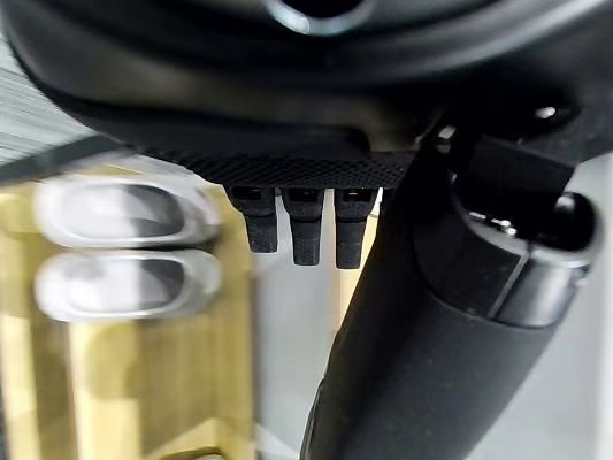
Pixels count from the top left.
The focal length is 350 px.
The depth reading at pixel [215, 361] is 0.629 meters.
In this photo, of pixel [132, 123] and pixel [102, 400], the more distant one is pixel [102, 400].
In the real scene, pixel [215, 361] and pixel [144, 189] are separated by 0.329 meters, point to point.
